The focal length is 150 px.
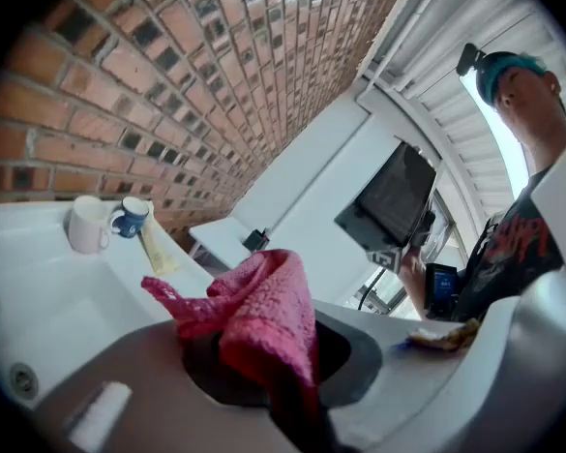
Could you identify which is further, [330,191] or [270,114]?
[330,191]

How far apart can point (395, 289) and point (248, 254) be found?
6.802 ft

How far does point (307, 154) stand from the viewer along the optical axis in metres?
1.179

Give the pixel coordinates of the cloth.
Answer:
(260, 307)

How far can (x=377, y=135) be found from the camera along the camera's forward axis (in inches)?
44.05

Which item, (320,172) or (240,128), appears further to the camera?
(320,172)

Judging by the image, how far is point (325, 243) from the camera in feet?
4.100

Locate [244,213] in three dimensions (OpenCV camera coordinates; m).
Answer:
(-0.335, -0.113, 1.249)

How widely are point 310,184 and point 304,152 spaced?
0.289m

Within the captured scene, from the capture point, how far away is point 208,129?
41.0cm

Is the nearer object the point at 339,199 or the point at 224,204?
the point at 224,204

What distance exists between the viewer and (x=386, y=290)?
1652mm

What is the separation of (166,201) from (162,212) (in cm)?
5.5

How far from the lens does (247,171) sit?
37.34 inches

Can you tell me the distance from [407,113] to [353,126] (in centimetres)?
73.0

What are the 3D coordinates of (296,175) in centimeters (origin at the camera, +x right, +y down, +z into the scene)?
(11.3, -43.3, 120.1)

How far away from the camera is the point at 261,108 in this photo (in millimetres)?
534

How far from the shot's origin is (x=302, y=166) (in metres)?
1.192
